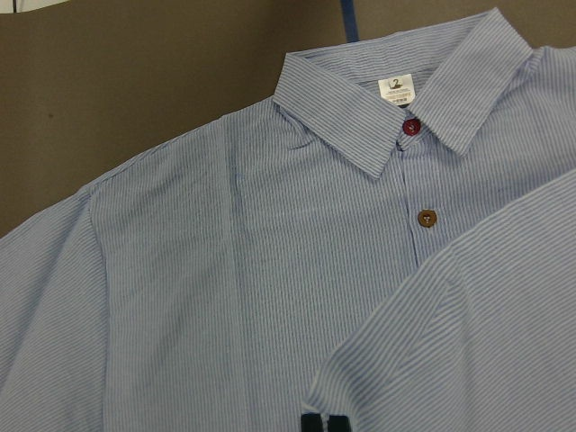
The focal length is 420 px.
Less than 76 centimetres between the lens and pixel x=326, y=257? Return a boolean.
true
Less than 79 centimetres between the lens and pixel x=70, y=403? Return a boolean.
true
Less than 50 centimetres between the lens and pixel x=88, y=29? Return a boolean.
true
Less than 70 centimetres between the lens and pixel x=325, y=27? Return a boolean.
true
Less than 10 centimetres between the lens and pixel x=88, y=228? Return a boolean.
false
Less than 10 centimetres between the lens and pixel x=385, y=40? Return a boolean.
false
